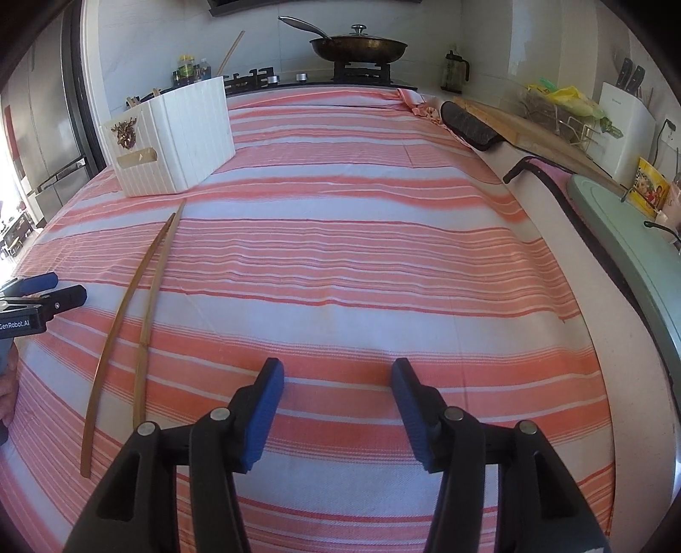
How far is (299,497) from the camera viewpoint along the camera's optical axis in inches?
3.30

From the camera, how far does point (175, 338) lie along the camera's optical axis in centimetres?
13.2

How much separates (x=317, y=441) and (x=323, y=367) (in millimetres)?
37

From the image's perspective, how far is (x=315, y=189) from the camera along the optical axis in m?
0.23

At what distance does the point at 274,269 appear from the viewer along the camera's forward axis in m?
0.17

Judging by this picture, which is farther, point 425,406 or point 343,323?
point 343,323

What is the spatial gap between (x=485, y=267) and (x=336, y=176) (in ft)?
0.54

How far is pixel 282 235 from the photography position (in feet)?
0.62

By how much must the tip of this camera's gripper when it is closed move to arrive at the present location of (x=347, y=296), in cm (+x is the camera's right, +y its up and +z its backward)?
(0.5, 3.5, -2.1)

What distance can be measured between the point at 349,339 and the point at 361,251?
0.220ft

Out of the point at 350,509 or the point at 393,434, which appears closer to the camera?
the point at 350,509

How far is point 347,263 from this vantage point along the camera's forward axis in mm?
167

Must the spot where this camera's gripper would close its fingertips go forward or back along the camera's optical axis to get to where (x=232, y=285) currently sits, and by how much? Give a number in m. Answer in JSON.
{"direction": "forward", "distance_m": 0.029}

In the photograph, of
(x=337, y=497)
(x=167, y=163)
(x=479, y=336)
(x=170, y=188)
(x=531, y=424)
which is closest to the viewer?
(x=531, y=424)

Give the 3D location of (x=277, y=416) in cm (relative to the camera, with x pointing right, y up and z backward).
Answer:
(-2.7, -5.6, -10.8)

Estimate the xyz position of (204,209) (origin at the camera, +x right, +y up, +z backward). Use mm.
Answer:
(-125, 80, -217)

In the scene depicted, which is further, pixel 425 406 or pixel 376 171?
pixel 376 171

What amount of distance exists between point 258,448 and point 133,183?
0.36 meters

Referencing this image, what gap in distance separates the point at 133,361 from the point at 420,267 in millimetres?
193

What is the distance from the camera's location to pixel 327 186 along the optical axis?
0.759 ft

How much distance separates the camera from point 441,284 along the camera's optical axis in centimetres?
15.4

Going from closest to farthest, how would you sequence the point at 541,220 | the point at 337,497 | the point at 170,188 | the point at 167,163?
the point at 337,497, the point at 541,220, the point at 167,163, the point at 170,188

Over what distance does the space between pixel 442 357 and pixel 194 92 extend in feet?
1.10

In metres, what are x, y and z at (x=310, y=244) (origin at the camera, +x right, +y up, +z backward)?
(-0.018, 0.035, -0.181)

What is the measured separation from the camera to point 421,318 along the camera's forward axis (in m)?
0.14

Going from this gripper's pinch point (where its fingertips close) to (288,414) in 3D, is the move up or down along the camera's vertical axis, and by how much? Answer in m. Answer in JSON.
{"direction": "down", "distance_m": 0.018}

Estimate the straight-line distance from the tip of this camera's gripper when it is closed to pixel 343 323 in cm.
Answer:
2.3
